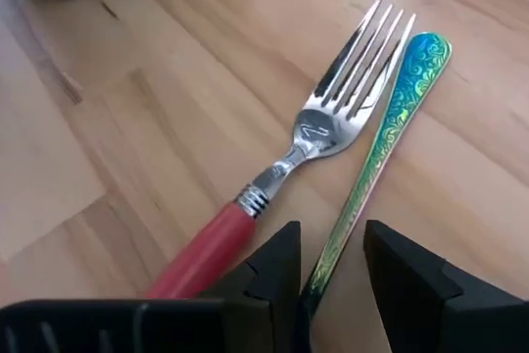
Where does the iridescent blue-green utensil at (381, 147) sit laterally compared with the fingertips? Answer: Approximately 0.019 m to the right.
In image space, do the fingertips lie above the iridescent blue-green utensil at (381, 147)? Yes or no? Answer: No.
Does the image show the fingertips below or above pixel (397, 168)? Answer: In the image, the fingertips are below pixel (397, 168).
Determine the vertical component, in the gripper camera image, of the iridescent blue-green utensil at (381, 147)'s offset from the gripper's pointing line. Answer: Offset is 0.023 m up.
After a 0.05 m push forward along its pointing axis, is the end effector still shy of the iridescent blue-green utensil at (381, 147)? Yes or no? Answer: No
